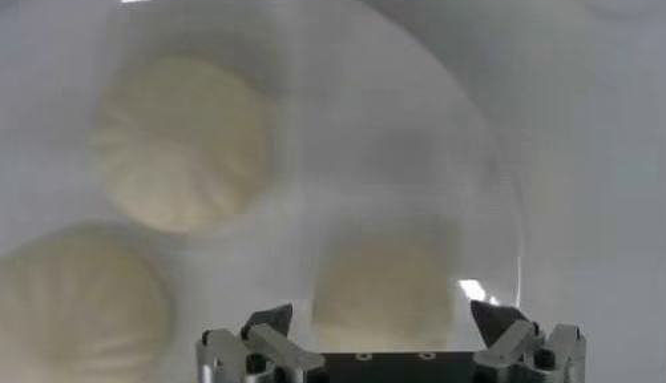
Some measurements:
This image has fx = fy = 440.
* **point (39, 263) distance from viewpoint:** 0.212 m
* **depth to point (497, 72):** 0.259 m
* **point (356, 113) ↔ point (283, 83) distance:** 0.041 m
